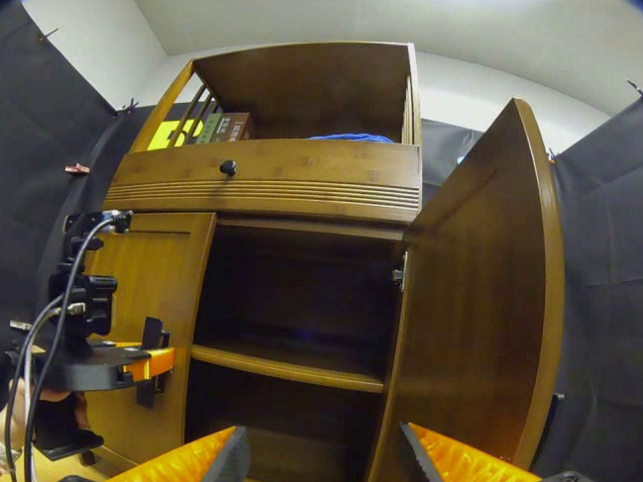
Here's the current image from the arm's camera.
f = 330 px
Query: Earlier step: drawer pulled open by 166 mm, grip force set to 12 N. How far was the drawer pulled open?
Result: 166 mm
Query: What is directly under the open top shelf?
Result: A drawer
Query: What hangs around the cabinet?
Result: Dark fabric sheets hang around the cabinet.
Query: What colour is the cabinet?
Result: The cabinet is brown.
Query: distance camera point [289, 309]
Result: About 0.725 metres.
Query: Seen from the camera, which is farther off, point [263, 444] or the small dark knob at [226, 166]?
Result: Point [263, 444].
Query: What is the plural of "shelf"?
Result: The plural of "shelf" is "shelves".
